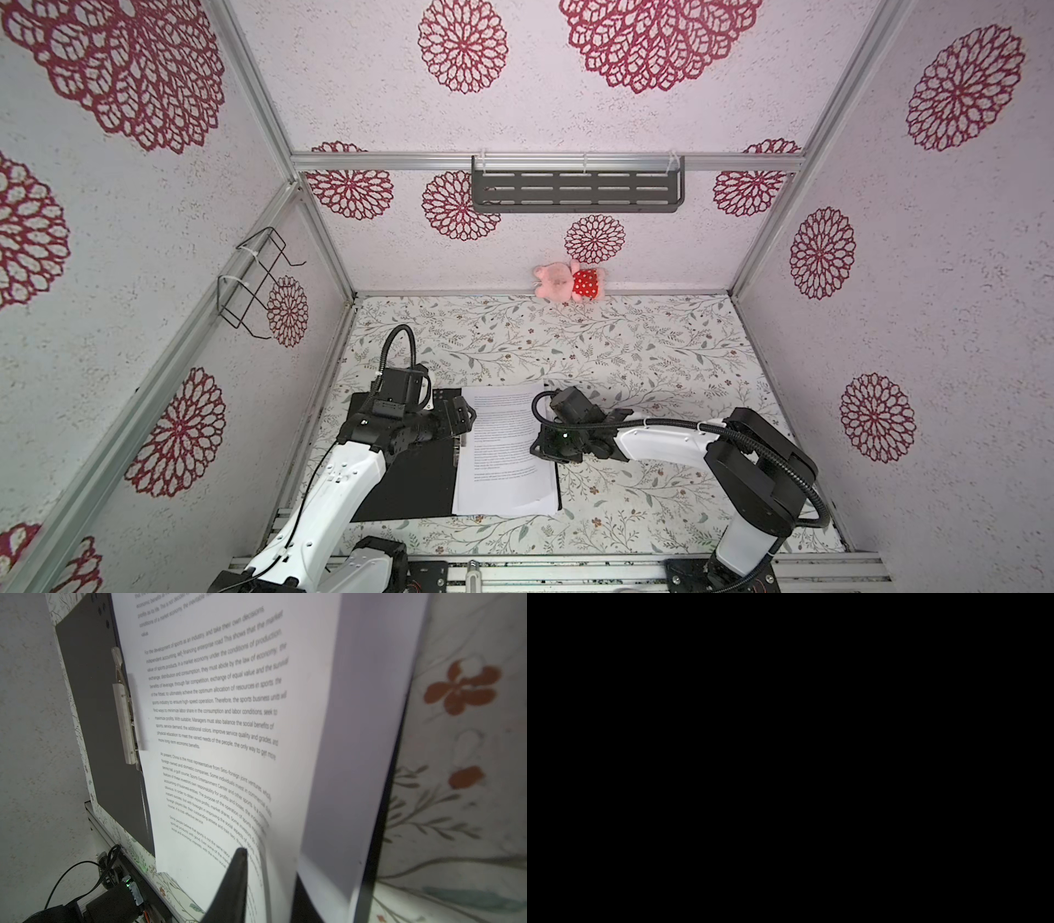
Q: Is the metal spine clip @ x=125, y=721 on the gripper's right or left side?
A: left
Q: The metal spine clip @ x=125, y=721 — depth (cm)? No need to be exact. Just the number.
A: 17
